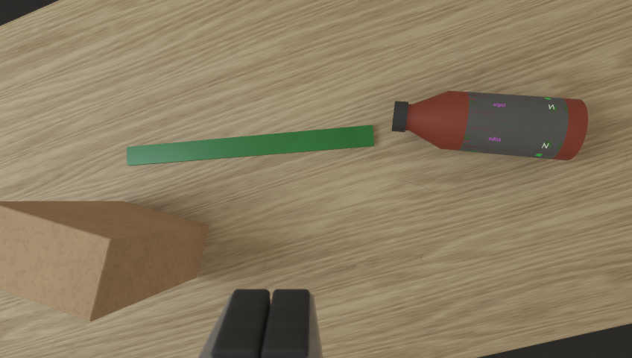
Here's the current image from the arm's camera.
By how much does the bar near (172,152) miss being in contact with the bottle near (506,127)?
22 mm
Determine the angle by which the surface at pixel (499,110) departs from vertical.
77 deg
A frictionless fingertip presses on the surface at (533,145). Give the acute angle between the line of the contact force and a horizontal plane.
43 deg
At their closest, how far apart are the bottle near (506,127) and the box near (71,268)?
228 mm
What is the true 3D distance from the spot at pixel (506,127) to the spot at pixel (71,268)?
370 mm
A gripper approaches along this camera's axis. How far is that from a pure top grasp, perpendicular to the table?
11 deg
